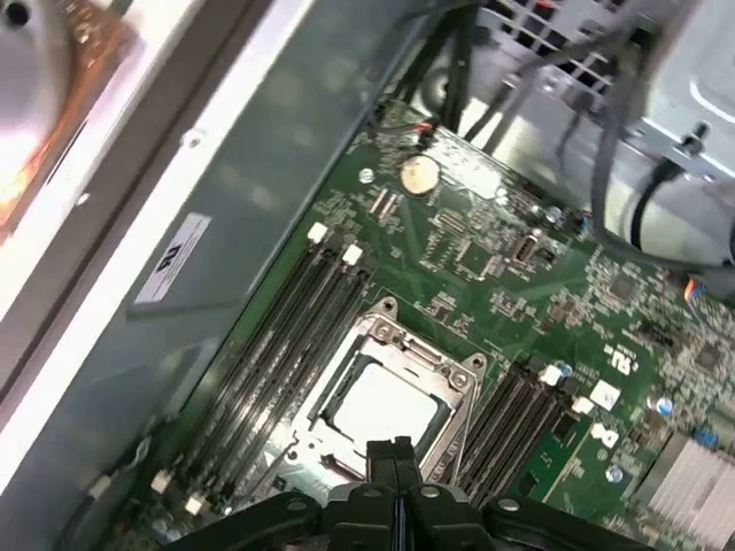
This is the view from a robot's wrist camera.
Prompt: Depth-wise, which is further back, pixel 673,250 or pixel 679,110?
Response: pixel 673,250

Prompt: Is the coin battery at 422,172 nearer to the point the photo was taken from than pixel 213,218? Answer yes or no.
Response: no

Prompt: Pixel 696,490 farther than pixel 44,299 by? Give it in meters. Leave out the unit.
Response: 0.137

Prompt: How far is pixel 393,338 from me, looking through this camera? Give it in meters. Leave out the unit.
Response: 0.237

